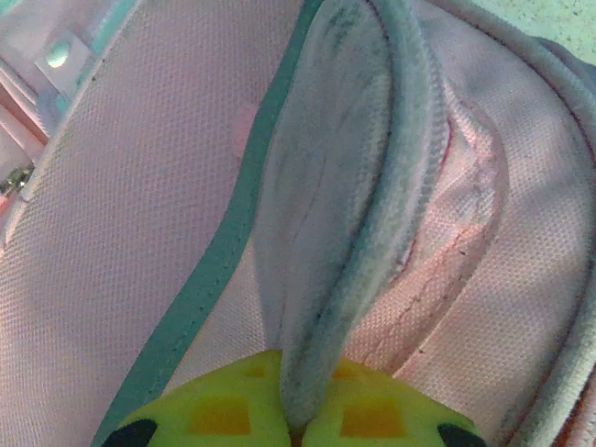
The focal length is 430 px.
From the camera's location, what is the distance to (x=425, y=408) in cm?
6.7

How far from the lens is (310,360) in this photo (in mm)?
69

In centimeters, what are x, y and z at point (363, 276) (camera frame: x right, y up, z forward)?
(1.0, -0.8, 6.7)

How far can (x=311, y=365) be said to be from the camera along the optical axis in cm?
6.9

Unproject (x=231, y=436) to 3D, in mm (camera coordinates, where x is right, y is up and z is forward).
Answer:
(-9, -30, 60)

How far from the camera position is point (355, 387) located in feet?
0.239

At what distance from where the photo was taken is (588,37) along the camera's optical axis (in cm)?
36.6

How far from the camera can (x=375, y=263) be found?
0.067 meters

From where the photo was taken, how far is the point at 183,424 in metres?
0.062

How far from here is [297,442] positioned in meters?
0.065

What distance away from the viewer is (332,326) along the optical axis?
6.8 cm

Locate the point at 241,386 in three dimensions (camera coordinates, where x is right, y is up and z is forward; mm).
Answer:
(-10, -28, 74)
